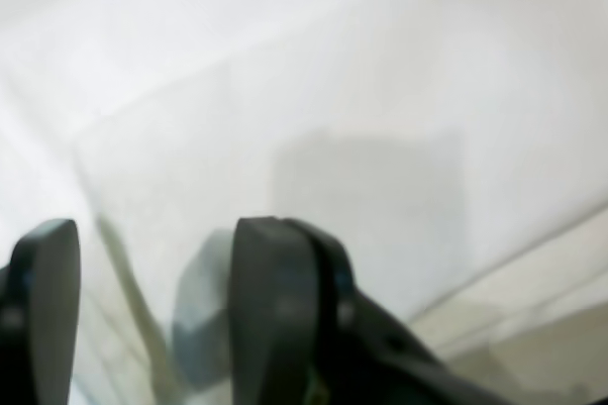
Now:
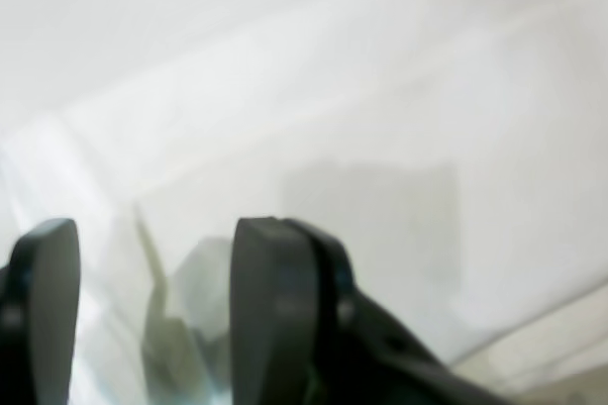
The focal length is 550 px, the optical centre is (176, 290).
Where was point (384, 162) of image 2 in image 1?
[352, 82]
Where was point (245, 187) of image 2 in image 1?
[200, 114]
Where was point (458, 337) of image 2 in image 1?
[439, 277]
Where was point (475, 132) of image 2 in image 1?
[452, 47]
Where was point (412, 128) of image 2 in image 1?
[383, 44]
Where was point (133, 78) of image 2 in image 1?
out of view
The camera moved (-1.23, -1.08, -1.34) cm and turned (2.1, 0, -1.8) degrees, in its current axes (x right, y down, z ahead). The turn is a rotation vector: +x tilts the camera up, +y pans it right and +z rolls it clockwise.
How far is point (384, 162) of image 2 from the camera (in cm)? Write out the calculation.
In image 1: (352, 82)
Lens distortion: small
With the camera's turn undone = (352, 82) rotated by (-2.1, 0, 1.8) degrees = (356, 110)
Parallax in y = 110 − 162 = -52 px
Pixels from centre = 110 − 290 = -180 px
Depth = (focal length × move down − pixels from centre × move ahead) ÷ parallax = (550 × (-1.08) − (-180) × (-1.34)) ÷ (-52) = (-594 − 241.2) ÷ (-52) = -835.2 ÷ (-52) = 16.1 cm
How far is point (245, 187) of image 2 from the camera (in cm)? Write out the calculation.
In image 1: (200, 114)
Lens distortion: small
With the camera's turn undone = (200, 114) rotated by (-2.1, 0, 1.8) degrees = (205, 137)
Parallax in y = 137 − 187 = -50 px
Pixels from centre = 137 − 290 = -153 px
Depth = (focal length × move down − pixels from centre × move ahead) ÷ parallax = (550 × (-1.08) − (-153) × (-1.34)) ÷ (-50) = (-594 − 205.02) ÷ (-50) = -799.02 ÷ (-50) = 16.0 cm
